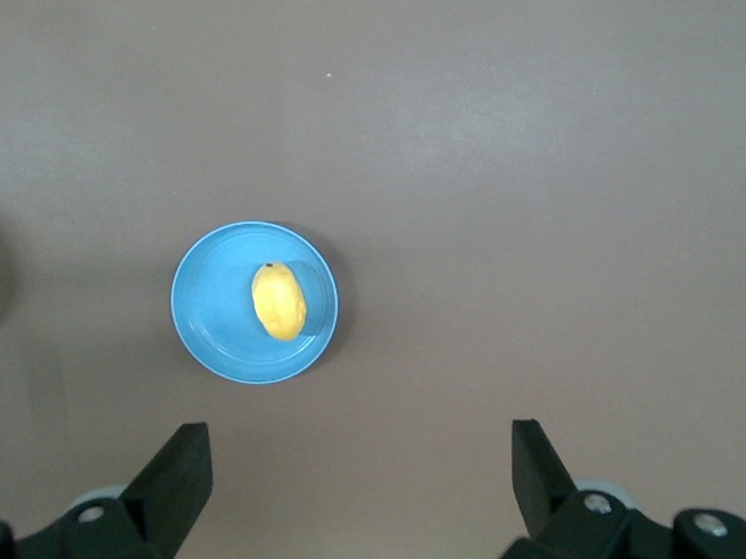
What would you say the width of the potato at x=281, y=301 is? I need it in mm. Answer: 54 mm
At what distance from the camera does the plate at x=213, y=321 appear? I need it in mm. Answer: 622 mm
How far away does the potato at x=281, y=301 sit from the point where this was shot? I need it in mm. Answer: 562 mm
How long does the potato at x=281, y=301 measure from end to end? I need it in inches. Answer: 3.5 in
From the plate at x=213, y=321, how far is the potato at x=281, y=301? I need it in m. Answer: 0.117 m
